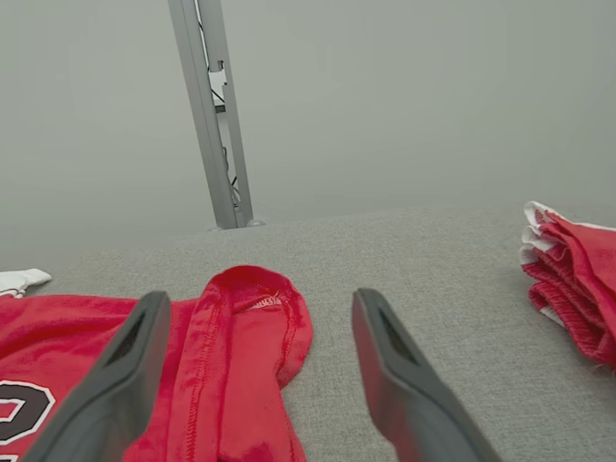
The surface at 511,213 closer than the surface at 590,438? No
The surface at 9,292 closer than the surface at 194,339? No
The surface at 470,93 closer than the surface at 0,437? No
